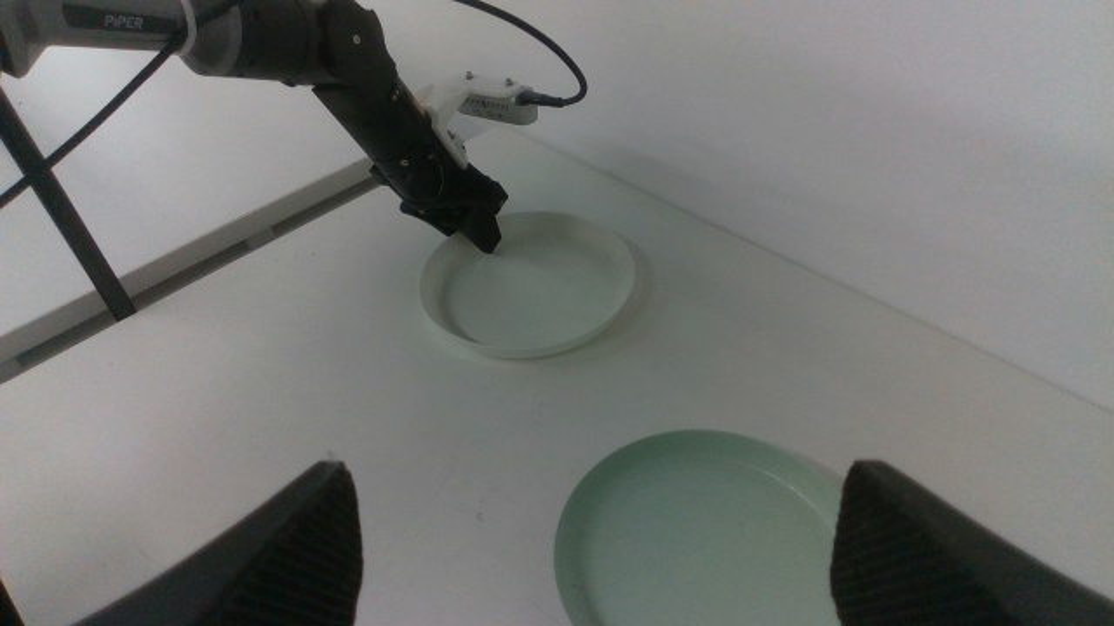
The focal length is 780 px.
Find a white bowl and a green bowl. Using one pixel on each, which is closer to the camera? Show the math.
White bowl: pixel (530, 286), depth ≈ 68.2 cm
Green bowl: pixel (707, 520), depth ≈ 50.3 cm
Depths: 50.3 < 68.2
Closer: green bowl
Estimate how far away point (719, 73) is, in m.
0.647
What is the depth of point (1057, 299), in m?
0.533
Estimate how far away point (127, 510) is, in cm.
52.8
